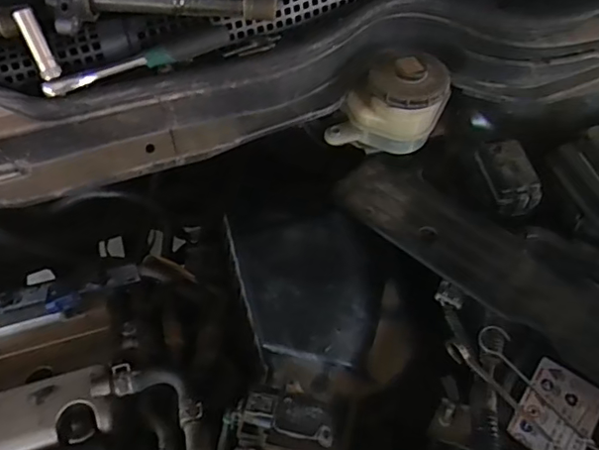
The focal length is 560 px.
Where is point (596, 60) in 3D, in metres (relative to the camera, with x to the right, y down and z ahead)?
(0.285, -0.157, 0.535)

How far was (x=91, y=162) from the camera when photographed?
0.476 meters

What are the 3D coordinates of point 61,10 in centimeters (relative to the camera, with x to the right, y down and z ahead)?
(-17.4, -15.7, 40.9)

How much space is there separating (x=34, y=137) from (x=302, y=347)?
0.273 metres

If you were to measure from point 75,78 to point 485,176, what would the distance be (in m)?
0.375

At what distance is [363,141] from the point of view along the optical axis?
1.835ft

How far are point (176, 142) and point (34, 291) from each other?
23.0 cm

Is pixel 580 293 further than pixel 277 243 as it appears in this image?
No

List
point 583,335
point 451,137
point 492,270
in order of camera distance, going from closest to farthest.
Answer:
point 583,335
point 492,270
point 451,137

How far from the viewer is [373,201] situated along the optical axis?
54.0cm

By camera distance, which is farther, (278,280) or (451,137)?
(451,137)

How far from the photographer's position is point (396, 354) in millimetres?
499

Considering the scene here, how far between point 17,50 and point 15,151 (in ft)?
0.271

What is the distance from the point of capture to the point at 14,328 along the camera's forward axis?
574mm

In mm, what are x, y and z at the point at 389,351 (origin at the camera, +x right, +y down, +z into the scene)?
(81, 113, 500)

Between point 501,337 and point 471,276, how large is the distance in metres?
0.056

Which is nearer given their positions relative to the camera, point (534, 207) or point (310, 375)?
point (310, 375)

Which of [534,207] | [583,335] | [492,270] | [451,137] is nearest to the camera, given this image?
[583,335]

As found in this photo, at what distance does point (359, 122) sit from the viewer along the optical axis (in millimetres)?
543

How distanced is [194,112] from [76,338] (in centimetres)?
27.5

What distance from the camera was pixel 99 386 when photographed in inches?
20.18

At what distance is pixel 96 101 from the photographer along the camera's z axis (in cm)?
42.2

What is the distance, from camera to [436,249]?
0.498 m
